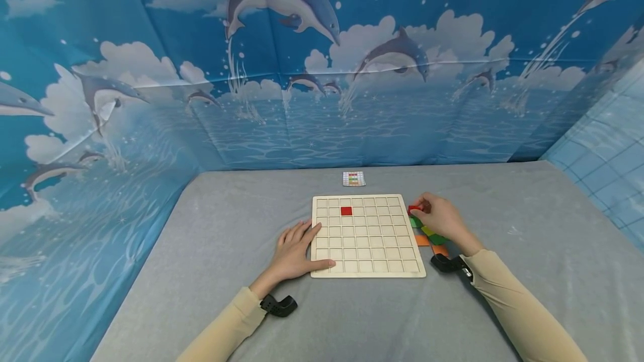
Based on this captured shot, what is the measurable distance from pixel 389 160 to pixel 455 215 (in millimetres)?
282

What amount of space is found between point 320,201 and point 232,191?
0.254 metres

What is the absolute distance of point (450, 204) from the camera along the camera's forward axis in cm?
46.5

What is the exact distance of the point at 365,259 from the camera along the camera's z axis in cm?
49.3

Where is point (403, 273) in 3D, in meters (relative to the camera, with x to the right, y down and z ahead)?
(0.174, 0.198, 0.462)

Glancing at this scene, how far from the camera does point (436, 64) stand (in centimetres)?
47.0

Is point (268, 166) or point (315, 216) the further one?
point (268, 166)

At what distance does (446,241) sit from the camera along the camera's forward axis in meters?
0.502

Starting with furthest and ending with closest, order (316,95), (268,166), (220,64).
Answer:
(268,166) > (316,95) > (220,64)

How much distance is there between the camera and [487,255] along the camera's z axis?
38.9 cm

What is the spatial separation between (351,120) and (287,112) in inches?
5.92

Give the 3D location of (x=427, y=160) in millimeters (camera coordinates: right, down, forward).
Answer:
(323, -65, 678)

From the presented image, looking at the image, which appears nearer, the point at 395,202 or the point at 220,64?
the point at 220,64

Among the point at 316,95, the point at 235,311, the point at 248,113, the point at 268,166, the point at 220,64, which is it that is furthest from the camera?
the point at 268,166

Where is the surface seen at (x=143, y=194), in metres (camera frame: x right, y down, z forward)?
(-0.384, 0.036, 0.540)

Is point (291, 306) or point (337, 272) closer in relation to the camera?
point (291, 306)

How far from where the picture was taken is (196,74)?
0.464m

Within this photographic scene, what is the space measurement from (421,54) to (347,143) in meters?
0.260

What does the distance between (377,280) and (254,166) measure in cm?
46.5

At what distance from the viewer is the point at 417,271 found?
1.517 feet

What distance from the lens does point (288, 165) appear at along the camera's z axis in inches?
27.47

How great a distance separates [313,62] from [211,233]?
1.568 ft

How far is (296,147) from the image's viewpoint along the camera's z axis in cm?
63.0
